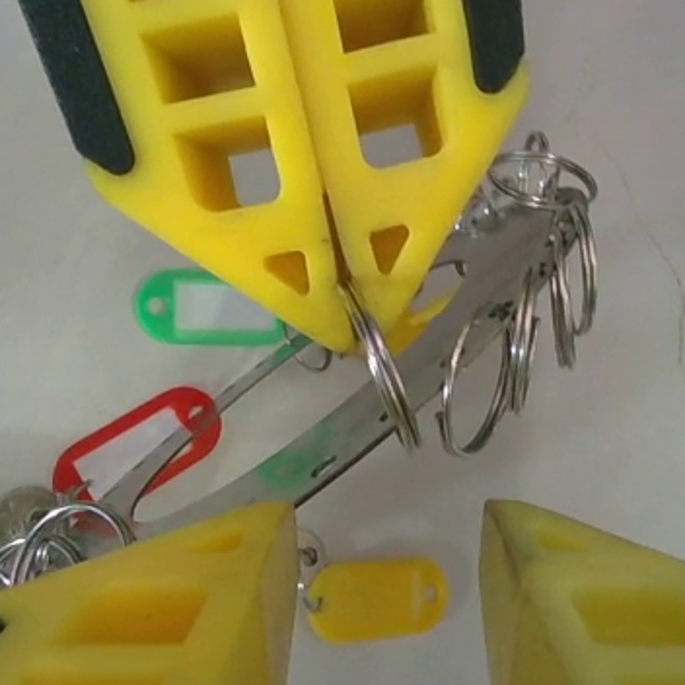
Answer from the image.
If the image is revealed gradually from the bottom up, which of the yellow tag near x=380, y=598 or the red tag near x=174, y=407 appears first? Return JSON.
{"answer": "the yellow tag"}
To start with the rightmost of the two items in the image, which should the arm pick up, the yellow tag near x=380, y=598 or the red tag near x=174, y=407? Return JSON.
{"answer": "the yellow tag"}
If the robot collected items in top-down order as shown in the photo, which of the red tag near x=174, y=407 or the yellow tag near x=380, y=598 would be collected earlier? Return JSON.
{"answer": "the red tag"}
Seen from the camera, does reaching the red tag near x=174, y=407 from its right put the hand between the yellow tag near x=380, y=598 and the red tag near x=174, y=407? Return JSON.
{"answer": "yes"}
